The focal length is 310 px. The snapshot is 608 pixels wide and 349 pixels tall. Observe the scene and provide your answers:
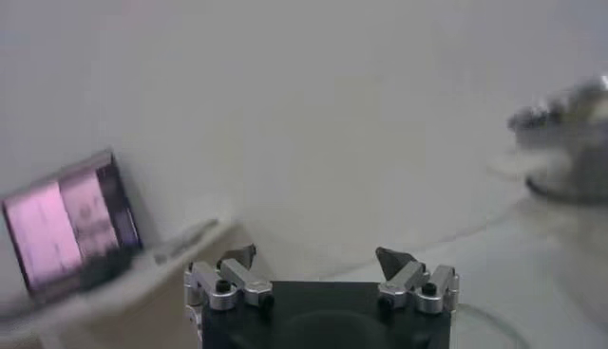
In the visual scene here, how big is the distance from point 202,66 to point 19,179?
602 mm

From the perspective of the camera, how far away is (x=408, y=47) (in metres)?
0.605

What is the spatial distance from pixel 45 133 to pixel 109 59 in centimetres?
27.3

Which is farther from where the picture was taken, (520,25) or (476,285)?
(520,25)

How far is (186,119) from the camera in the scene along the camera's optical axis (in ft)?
2.342

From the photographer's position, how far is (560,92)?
1.864 feet

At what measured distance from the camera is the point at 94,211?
29.65 inches

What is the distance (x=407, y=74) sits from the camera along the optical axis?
612 millimetres

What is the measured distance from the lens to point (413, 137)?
0.625m

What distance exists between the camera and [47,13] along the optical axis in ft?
2.476

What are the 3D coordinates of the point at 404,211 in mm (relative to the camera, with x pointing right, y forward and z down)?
(205, 648, 73)

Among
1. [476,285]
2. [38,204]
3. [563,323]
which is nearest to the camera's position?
[563,323]

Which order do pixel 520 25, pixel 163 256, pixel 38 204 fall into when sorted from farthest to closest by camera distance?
pixel 38 204 > pixel 520 25 > pixel 163 256

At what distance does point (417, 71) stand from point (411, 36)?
68 mm

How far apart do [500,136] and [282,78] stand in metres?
0.446

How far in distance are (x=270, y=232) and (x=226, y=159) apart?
0.633 feet

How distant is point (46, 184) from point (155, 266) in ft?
1.734

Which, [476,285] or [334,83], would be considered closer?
[476,285]

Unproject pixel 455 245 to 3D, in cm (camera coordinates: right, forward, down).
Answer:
(28.7, 59.4, 13.2)

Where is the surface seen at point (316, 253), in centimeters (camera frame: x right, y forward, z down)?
(2.5, 69.9, 17.4)

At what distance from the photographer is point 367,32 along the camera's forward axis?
616 mm

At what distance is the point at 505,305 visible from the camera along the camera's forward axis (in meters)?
0.399
